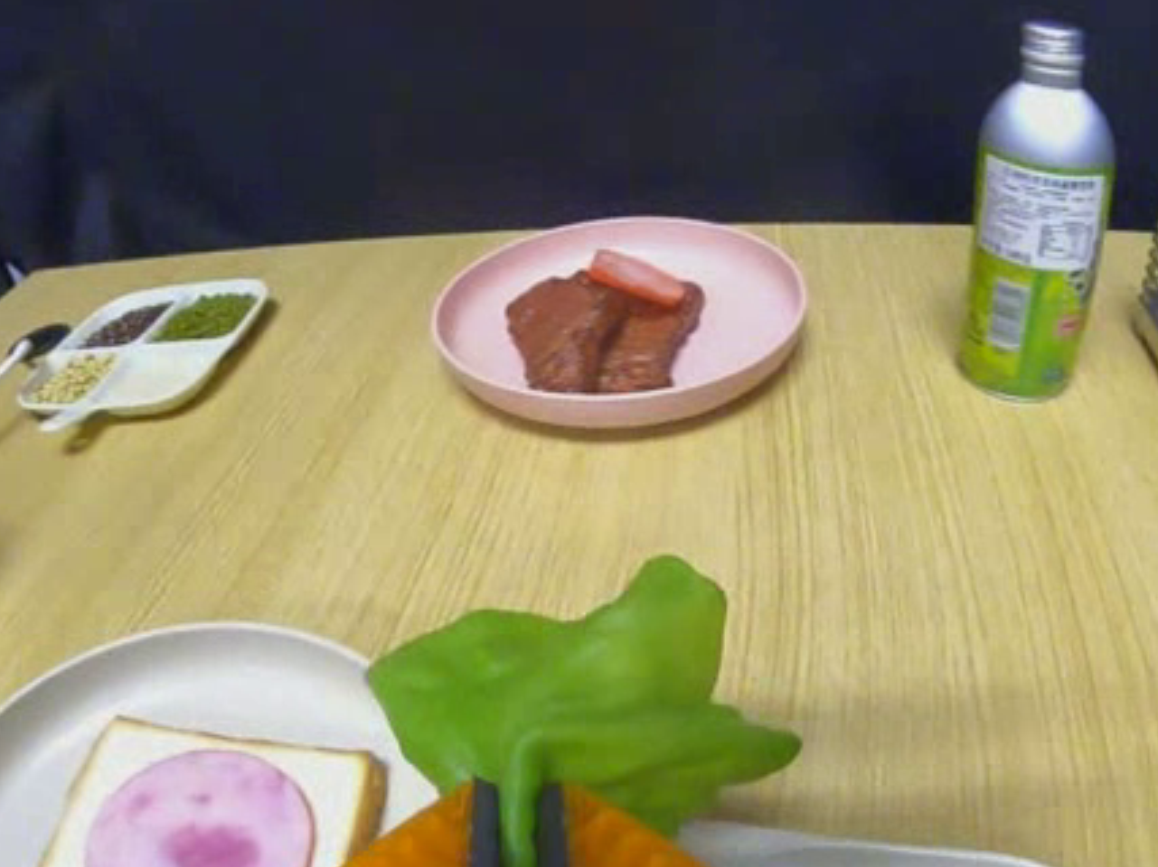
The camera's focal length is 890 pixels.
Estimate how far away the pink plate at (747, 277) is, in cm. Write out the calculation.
Actual size ≈ 20.4 cm
Edges: (436, 340), (803, 306)
Size in the image = √((803 - 436)² + (340 - 306)²) = 369 px
Distance from the camera = focal length · actual size / size in the image = 890 · 20.4 / 369 = 49.2 cm
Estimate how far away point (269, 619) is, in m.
0.350
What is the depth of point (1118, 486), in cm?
31.7
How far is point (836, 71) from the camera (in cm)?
56.0
